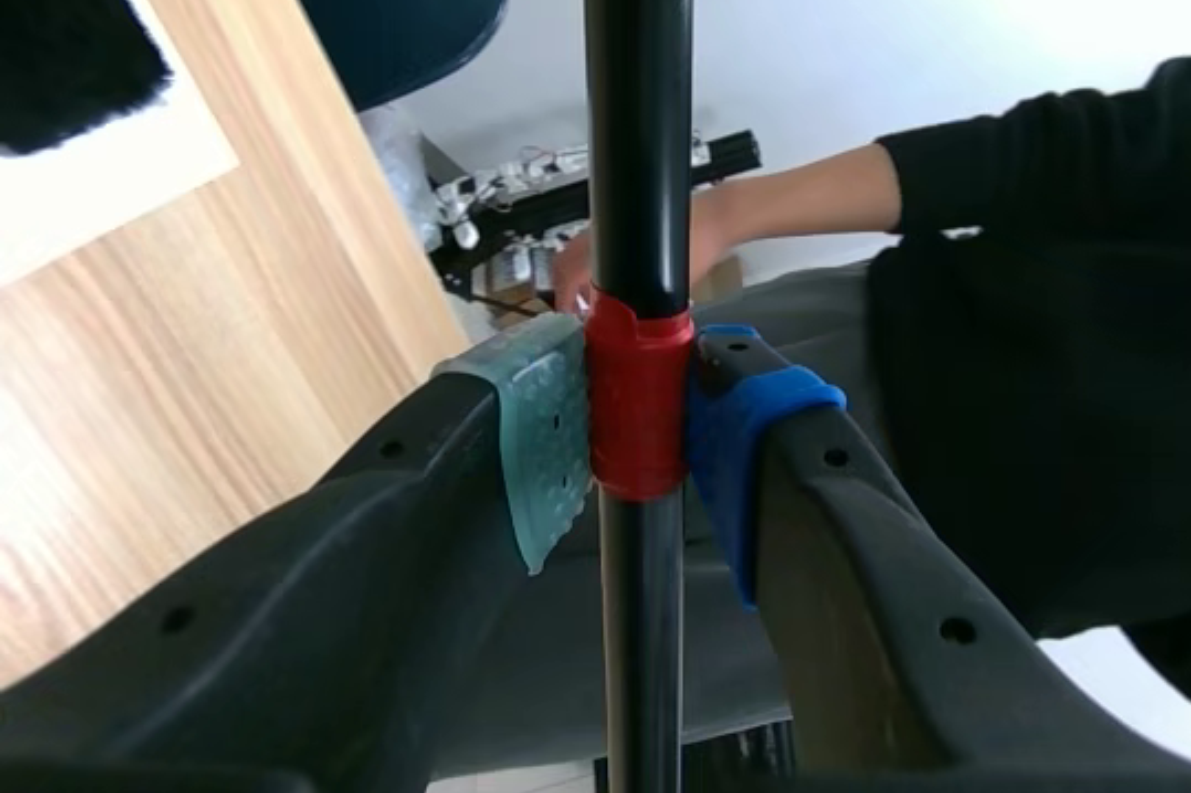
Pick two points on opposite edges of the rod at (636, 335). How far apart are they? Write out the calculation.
Real span: about 1.4 cm
Edges: (586, 335), (692, 335)
Span in the image = 692 - 586 = 106 px
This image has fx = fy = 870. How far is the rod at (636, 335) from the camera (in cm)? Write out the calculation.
Distance from the camera = focal length * real span / span in the image = 870 * 1.4 / 106 = 11.5 cm
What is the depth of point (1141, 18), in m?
1.77
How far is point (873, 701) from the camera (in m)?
0.07
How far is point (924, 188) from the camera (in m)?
0.64
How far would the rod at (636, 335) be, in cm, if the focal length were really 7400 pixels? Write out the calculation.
Distance from the camera = focal length * real span / span in the image = 7400 * 1.4 / 106 = 97.7 cm
